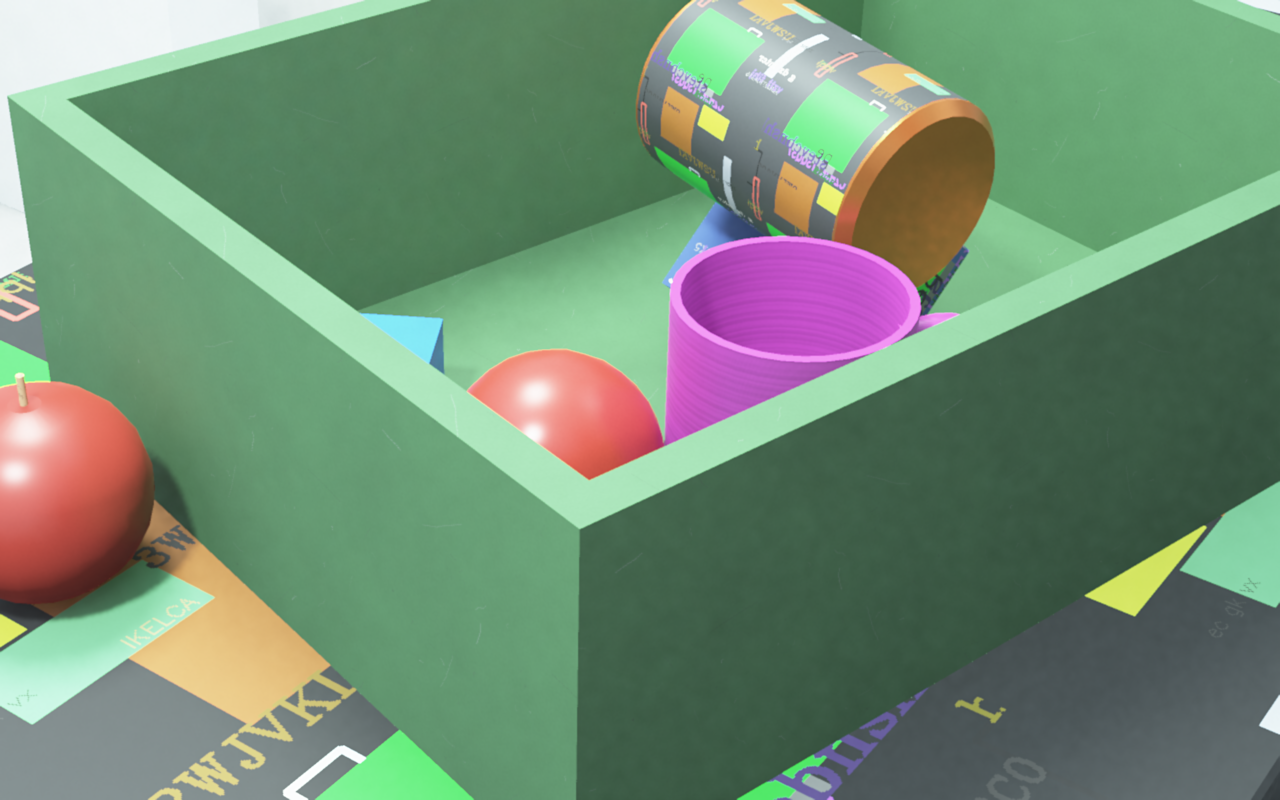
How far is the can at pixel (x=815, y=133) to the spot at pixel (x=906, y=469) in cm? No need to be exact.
15 cm
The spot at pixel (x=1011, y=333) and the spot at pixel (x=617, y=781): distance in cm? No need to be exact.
16 cm
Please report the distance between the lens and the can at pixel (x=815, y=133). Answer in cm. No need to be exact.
67 cm
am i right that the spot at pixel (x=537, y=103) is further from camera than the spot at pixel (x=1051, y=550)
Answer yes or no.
yes
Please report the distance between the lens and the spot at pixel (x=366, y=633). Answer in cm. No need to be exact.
60 cm
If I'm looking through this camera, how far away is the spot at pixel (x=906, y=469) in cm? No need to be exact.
56 cm
